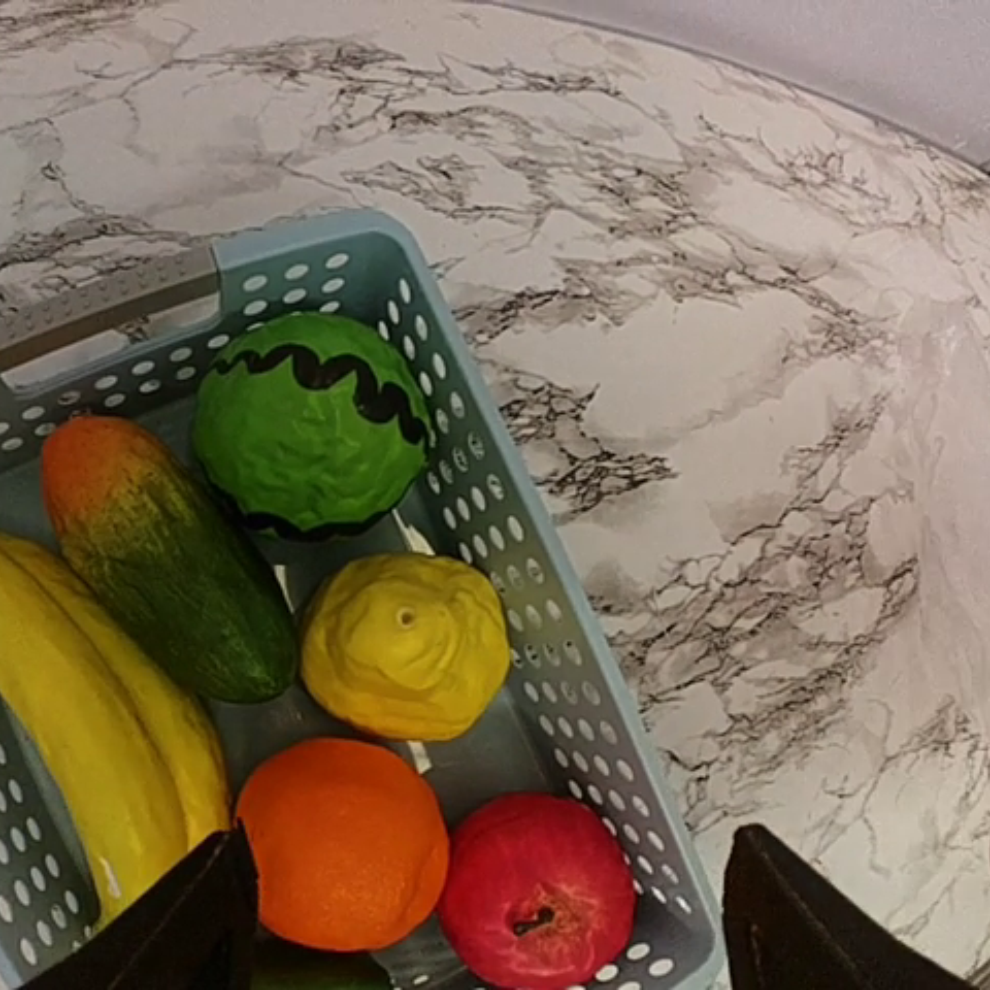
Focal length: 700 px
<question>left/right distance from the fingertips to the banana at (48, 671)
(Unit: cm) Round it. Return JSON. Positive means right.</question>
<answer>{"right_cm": -13}</answer>
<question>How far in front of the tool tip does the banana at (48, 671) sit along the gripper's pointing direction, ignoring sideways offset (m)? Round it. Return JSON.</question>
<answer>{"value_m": 0.07}</answer>
